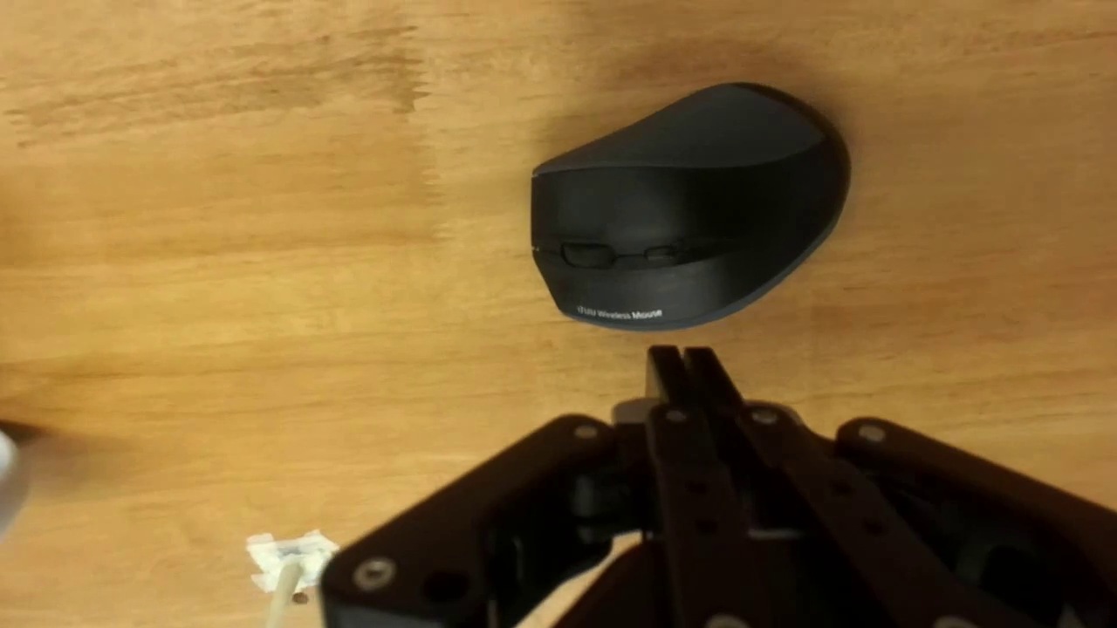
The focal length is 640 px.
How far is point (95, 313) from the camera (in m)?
0.24
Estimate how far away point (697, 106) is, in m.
0.19
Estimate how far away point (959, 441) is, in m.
0.27
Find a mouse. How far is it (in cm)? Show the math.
Location: (688, 208)
Opposite edges: (544, 281), (843, 142)
Apparent size = √((843 − 544)² + (281 − 142)²) = 330 px
Real size ≈ 10.1 cm
Distance = focal length × real size / apparent size = 640 × 10.1 / 330 = 19.6 cm
